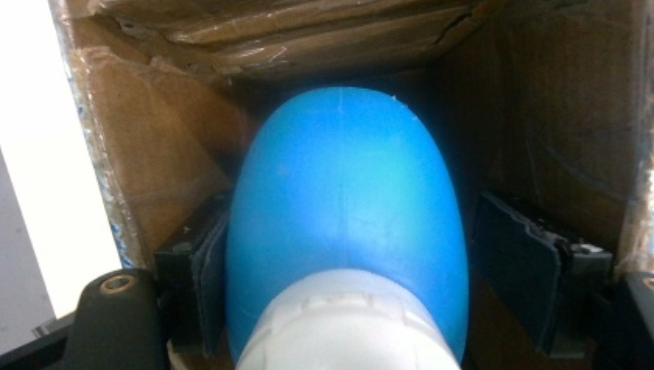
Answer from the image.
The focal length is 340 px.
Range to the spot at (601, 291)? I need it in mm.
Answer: 60 mm
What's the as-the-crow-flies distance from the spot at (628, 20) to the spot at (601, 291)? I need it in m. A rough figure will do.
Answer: 0.05 m
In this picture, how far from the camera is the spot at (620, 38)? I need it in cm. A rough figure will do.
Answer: 6 cm
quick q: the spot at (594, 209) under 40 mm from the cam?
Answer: nope
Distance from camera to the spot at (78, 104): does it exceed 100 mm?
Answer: nope
